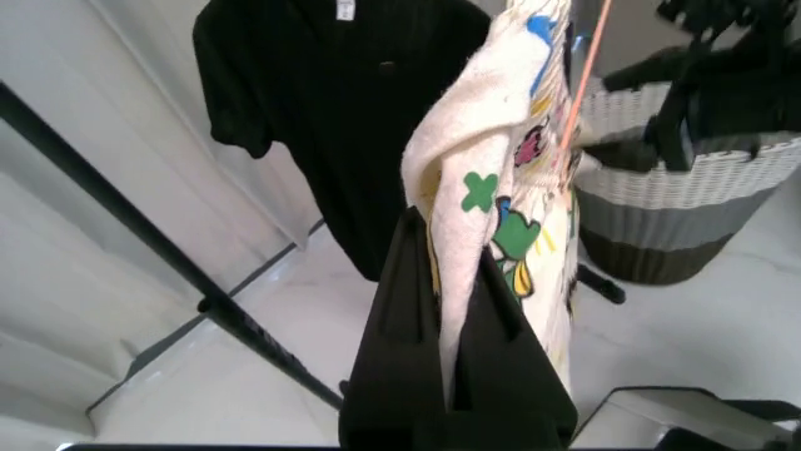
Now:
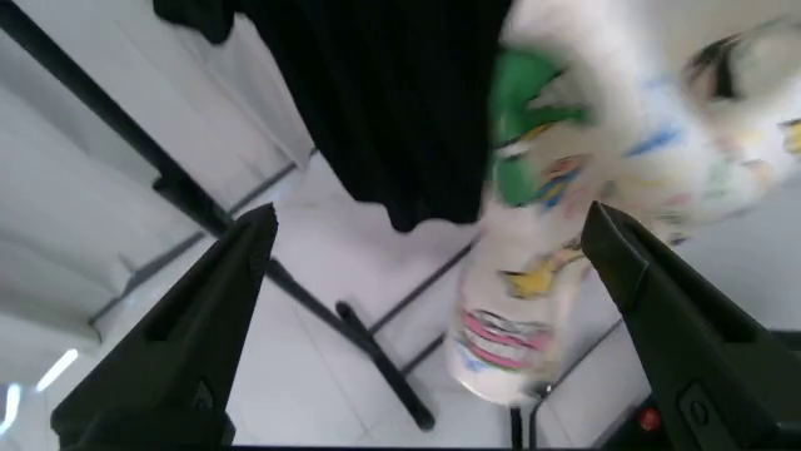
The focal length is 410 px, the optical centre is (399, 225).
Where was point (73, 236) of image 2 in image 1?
[80, 326]
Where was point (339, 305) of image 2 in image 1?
[342, 384]
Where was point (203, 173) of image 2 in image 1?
[208, 258]
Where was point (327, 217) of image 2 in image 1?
[327, 295]
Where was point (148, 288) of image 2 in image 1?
[147, 372]
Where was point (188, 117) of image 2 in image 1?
[196, 208]
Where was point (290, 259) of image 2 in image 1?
[293, 339]
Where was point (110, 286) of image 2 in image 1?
[114, 373]
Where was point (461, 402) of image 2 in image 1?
out of view
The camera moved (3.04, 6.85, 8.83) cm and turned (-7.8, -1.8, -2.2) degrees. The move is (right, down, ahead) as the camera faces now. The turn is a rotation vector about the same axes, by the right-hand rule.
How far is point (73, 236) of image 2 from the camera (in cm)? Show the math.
In image 1: (80, 326)
Lens distortion: small
Without the rotation = (80, 326) rotated by (7.8, 1.8, 2.2) degrees = (104, 255)
Shift in x = 104 - 73 = 31 px
Pixels from centre = 104 - 399 = -295 px
Depth = (focal length * move right - pixels from centre * move ahead) / shift = (410 * 3.04 - (-295) * 8.83) / 31 = (1246.4 - (-2604.85)) / 31 = 3851.25 / 31 = 124.2 cm
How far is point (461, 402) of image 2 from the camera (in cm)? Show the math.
In image 1: out of view, so can't triangulate
Depth by eye: about 93.7 cm
